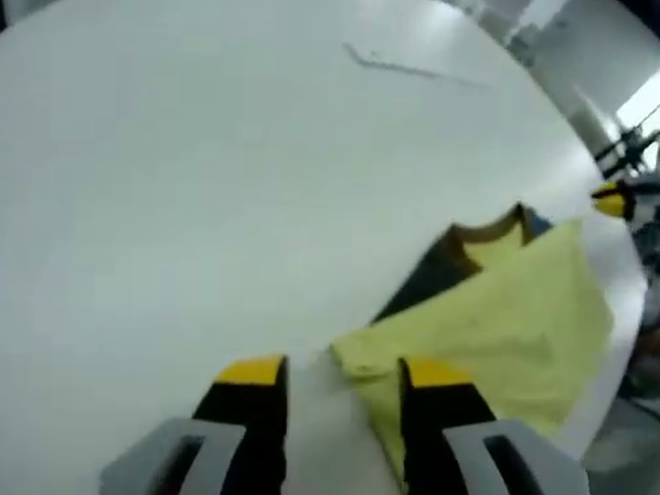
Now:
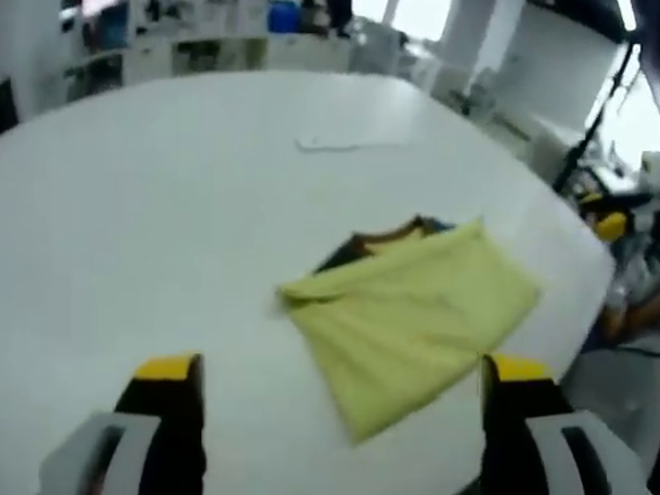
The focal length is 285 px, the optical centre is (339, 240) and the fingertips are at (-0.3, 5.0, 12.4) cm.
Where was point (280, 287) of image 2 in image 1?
[342, 357]
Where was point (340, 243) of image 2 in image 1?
[432, 238]
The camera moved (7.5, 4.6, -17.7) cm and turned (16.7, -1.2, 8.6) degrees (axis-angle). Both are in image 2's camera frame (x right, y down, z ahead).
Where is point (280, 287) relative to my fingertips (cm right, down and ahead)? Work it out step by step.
Same point in image 1: (342, 357)
Lens distortion: small
Without the rotation = (342, 357) rotated by (-16.7, 1.2, -8.6) degrees = (377, 468)
Disparity in y = 468 - 287 = 181 px
Pixels from centre = 468 - 240 = 228 px
Depth = (focal length · move down - pixels from centre · move ahead) / disparity = (285 · 4.6 - 228 · (-17.7)) / 181 = (1311 - (-4035.6)) / 181 = 5346.6 / 181 = 29.5 cm
Right of the camera ≈ -6.3 cm
Down from the camera ≈ 5.0 cm
From the fingertips = (right, down, depth) - fingertips = (-6.3, 5.0, 29.5) - (-0.3, 5.0, 12.4) = (-6.0, 0.0, 17.1) cm
Would closing now pinch that exact spot? no
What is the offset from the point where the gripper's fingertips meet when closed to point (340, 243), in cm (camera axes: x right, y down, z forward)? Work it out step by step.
Same point in image 1: (432, 238)
Lens distortion: small
Without the rotation = (432, 238) rotated by (-16.7, 1.2, -8.6) degrees = (447, 308)
Disparity in x = 447 - 340 = 107 px
Pixels from centre = 447 - 339 = 108 px
Depth = (focal length · move right - pixels from centre · move ahead) / disparity = (285 · 7.5 - 108 · (-17.7)) / 107 = (2137.5 - (-1911.6)) / 107 = 4049.1 / 107 = 37.8 cm
Right of the camera = (x - centre x) · depth / focal length = (340 - 339) · 37.8 / 285 = 0.1 cm
Down from the camera = (y - centre y) · depth / focal length = (243 - 240) · 37.8 / 285 = 0.4 cm
From the fingertips = (right, down, depth) - fingertips = (0.1, 0.4, 37.8) - (-0.3, 5.0, 12.4) = (0.4, -4.6, 25.4) cm
Would closing now pinch that exact spot? no
